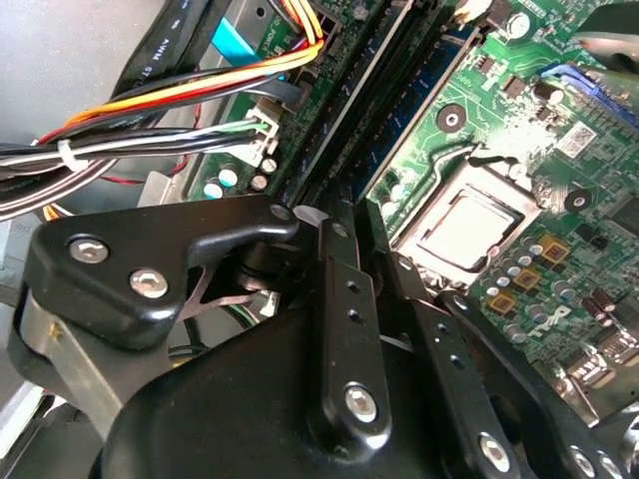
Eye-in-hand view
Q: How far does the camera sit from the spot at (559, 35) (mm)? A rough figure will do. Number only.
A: 144
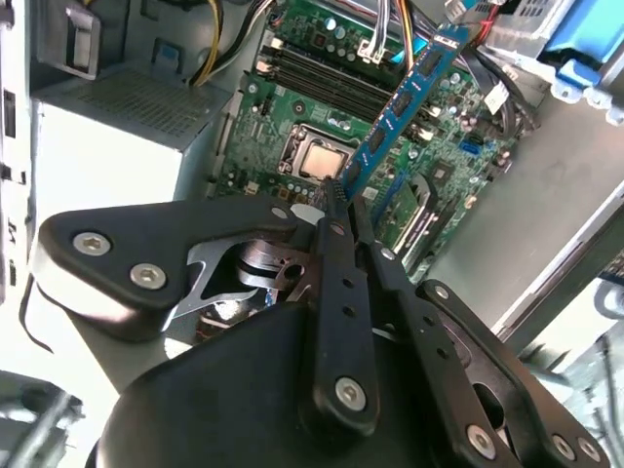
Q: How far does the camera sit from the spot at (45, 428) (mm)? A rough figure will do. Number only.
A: 1650
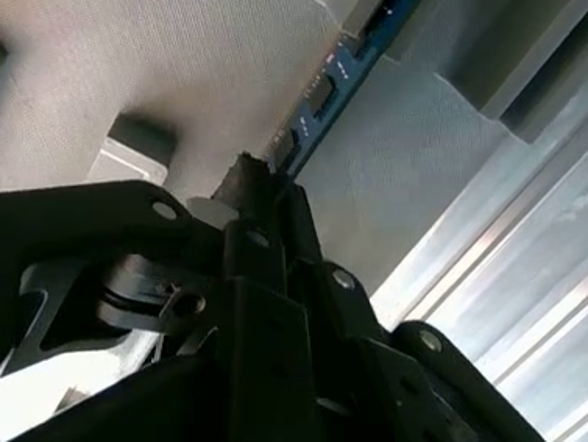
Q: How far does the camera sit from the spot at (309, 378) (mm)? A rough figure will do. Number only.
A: 88
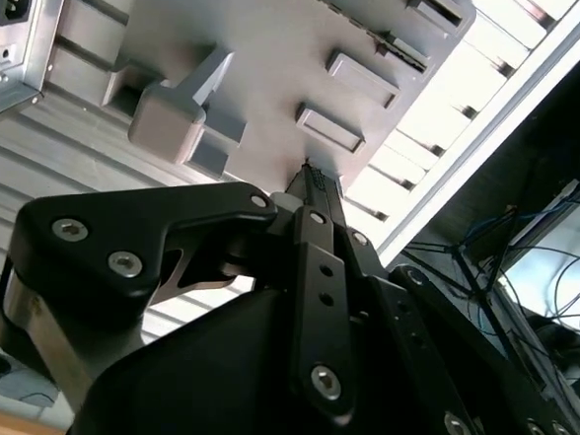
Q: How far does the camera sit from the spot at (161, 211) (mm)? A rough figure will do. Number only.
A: 93
